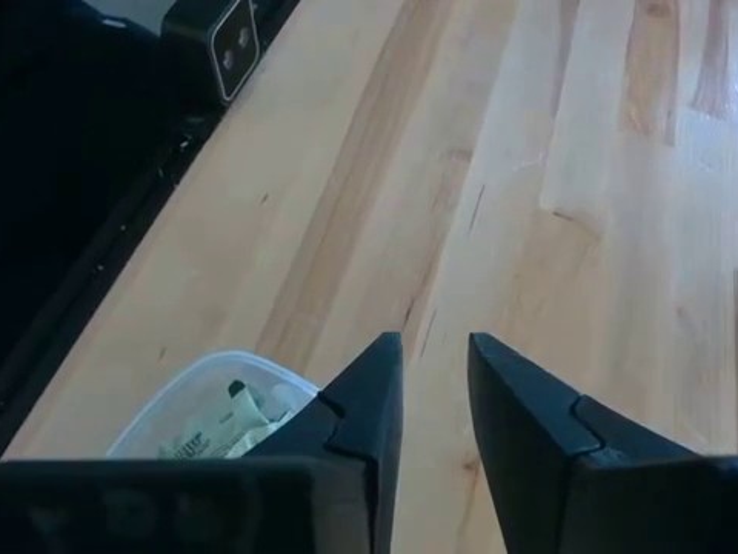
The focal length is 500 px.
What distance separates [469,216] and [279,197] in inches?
4.16

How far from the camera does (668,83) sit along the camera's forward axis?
0.360 metres

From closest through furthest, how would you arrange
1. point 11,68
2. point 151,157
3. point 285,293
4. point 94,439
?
point 94,439
point 285,293
point 151,157
point 11,68

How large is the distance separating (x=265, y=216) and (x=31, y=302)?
0.113 m

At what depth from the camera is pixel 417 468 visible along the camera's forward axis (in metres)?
0.222

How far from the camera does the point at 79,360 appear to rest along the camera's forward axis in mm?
221

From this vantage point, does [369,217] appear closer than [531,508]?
No

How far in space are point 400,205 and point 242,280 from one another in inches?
3.72

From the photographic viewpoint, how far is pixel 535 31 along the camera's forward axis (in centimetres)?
36.0

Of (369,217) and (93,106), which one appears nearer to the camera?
(369,217)

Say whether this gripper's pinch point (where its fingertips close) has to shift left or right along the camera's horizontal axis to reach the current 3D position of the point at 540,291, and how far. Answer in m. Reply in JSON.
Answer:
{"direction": "right", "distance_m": 0.077}

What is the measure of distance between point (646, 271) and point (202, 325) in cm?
24.6

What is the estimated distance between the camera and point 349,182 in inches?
11.02

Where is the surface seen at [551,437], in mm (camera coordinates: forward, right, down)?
(66, 25, 22)

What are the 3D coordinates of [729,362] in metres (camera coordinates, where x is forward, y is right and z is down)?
(0.268, 0.202, 0.048)

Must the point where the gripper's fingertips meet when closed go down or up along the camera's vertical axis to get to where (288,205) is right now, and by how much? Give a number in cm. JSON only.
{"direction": "up", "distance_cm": 5.6}

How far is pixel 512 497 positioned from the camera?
0.265 feet

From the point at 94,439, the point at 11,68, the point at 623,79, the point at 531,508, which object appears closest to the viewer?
the point at 531,508

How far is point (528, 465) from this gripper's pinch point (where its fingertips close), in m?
0.036

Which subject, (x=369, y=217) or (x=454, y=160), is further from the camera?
(x=454, y=160)

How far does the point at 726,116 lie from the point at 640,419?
0.256m

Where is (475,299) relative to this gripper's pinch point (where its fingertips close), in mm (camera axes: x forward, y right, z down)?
(153, 39, -6)

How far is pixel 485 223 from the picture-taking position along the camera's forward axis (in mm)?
282

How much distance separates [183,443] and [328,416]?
119mm

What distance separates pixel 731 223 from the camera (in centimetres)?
31.1

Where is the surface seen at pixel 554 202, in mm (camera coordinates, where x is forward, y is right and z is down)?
(296, 112, -45)

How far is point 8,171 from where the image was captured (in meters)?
0.418
